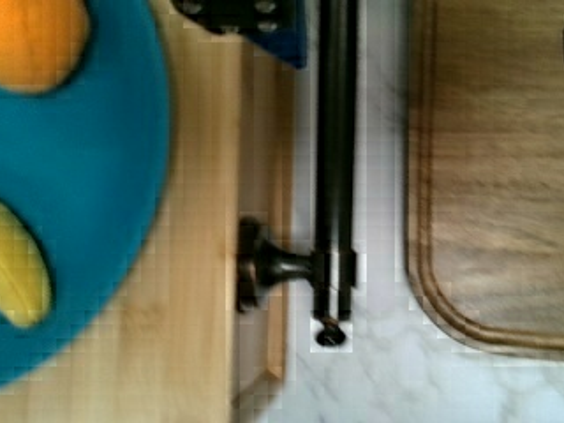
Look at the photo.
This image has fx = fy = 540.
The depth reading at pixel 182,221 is 25.3 cm.
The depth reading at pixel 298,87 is 37.8 cm.
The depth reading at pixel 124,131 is 24.9 cm.
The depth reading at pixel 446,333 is 33.6 cm.
